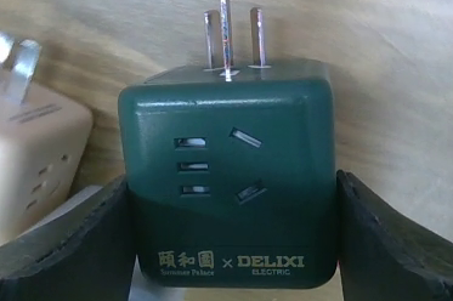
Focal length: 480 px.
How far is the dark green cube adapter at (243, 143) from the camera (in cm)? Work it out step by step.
True size ≈ 5.5 cm
Endpoints: (123, 149), (333, 140)
Size in the image = √((333 − 123)² + (149 − 140)²) = 210 px
Depth = focal length × true size / size in the image = 480 × 5.5 / 210 = 12.6 cm
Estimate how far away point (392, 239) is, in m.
0.091
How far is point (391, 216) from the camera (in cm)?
10.5
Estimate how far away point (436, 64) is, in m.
0.172
